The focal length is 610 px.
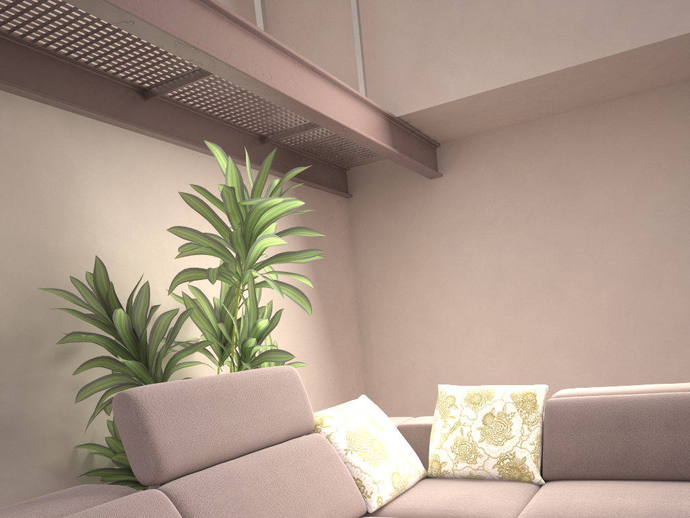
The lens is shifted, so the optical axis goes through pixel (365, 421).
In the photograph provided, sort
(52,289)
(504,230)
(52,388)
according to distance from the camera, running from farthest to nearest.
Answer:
(504,230)
(52,388)
(52,289)

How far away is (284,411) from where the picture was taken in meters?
2.09

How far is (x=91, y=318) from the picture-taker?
2146mm

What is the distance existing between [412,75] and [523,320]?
1.60 m

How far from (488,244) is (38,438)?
2942 millimetres

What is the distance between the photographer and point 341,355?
4.31 meters

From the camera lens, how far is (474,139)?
3955 millimetres

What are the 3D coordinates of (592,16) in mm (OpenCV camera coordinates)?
(1093, -1952, 2941)

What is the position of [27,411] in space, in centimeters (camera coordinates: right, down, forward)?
(-125, -4, 226)

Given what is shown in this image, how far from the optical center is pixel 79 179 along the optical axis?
248cm

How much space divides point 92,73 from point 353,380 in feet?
8.08

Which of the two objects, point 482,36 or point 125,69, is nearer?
point 125,69

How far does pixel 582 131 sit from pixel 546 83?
0.56 metres

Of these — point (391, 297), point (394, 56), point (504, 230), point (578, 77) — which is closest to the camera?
point (578, 77)

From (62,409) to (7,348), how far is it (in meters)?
0.30

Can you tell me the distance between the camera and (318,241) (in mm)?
4076

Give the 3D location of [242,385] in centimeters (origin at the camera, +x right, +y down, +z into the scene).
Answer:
(-39, -12, 194)

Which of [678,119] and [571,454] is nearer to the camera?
[571,454]

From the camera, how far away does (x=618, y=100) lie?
3.54 metres

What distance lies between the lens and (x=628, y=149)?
140 inches

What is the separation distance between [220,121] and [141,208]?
80cm

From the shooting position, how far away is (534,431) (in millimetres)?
2481

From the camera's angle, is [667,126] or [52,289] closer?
[52,289]
